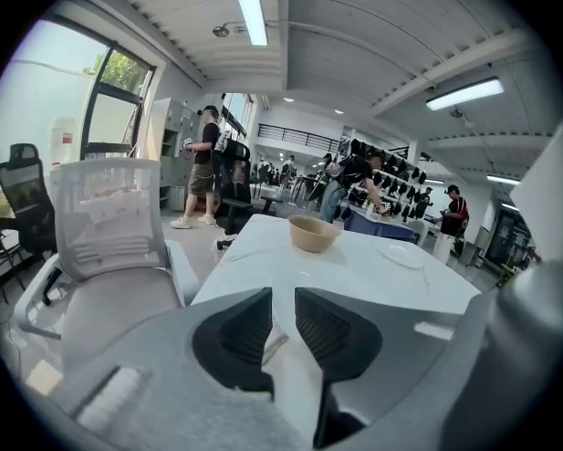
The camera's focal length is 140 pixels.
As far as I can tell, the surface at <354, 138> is 6.5 ft from the camera.
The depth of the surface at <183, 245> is 4.5 ft.
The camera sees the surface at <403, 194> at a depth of 7.6 ft.
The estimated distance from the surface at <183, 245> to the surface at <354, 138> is 9.9 ft.
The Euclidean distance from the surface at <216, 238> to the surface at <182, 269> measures 4.8 ft.
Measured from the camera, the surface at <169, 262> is 1.5 ft away.
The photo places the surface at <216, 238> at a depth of 5.5 ft.
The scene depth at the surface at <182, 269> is 1.1 ft.
